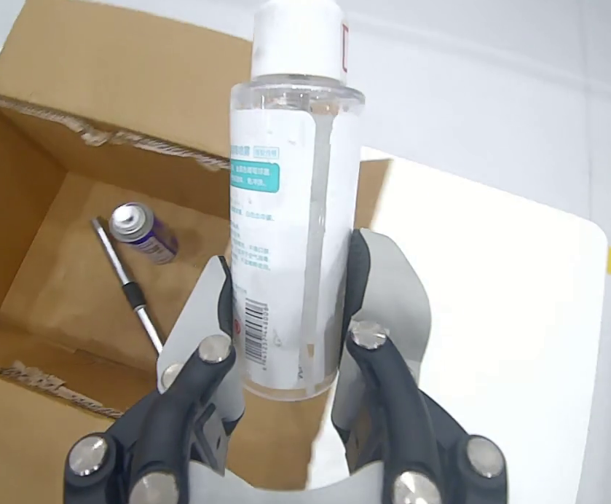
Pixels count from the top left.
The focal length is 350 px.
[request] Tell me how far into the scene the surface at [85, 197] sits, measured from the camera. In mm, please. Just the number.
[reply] 456
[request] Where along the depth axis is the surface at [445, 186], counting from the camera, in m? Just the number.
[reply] 0.505
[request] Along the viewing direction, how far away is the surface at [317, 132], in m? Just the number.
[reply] 0.092
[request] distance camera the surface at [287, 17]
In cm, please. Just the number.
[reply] 9.3
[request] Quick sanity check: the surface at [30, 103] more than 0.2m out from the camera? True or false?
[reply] True.
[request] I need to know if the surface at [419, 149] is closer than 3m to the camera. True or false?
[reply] True.
